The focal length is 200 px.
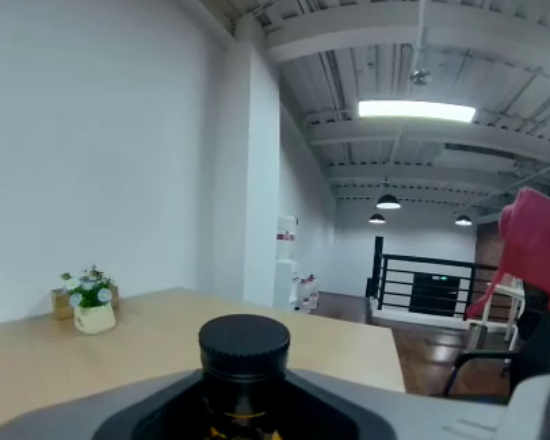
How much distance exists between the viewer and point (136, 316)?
1.697ft

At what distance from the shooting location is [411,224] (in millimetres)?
4869

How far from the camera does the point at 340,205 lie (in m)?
5.193

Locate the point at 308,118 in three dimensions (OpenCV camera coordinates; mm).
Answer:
(538, -1569, 3164)

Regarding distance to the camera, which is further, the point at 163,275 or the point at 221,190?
the point at 221,190

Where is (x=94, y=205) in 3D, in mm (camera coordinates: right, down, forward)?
(-682, -92, 609)

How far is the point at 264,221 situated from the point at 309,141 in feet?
7.563

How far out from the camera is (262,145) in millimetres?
1465

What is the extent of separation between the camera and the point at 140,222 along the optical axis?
0.807 meters

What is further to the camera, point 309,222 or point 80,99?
point 309,222

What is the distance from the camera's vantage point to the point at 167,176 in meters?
0.969

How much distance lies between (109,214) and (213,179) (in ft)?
2.450

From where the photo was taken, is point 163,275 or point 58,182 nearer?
point 58,182

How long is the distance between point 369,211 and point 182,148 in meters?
4.881

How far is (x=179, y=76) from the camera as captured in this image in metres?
1.041

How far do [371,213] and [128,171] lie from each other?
5227mm

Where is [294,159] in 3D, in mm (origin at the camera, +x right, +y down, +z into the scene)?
(297, -894, 3071)

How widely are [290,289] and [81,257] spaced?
171.8cm

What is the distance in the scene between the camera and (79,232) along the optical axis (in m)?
0.545

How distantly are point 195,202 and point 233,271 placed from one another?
1.589 feet

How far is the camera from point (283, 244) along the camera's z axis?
2.030m

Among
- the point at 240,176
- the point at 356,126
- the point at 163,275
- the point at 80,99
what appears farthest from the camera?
the point at 356,126

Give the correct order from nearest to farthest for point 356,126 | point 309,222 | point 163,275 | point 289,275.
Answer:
point 163,275
point 289,275
point 356,126
point 309,222
